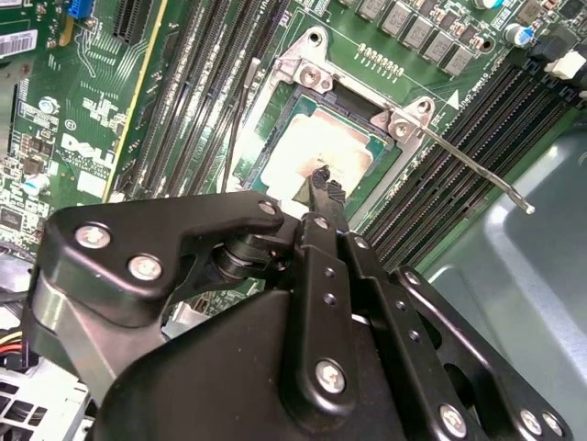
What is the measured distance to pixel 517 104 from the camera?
155 mm

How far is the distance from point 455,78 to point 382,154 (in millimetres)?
43

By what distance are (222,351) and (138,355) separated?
14 mm

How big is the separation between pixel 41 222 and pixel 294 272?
175mm

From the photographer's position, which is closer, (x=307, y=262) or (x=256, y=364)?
(x=256, y=364)

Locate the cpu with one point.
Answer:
(320,147)

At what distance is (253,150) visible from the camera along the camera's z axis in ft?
0.566

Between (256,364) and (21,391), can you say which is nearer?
(256,364)

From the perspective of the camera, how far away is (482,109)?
0.156 m

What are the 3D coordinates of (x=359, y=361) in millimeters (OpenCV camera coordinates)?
(15, 31, 80)

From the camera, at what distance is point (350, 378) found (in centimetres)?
6.5

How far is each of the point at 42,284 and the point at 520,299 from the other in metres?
0.167

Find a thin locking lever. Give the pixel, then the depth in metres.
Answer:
(476, 170), 0.168 metres

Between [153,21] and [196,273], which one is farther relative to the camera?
[153,21]

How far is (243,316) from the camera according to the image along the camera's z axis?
0.246 feet

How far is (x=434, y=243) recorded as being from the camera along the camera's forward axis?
0.198m

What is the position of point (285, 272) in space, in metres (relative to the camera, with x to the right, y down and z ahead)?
(-0.002, 0.016, 0.109)

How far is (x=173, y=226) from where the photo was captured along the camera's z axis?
0.084m

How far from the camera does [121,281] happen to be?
0.064 meters
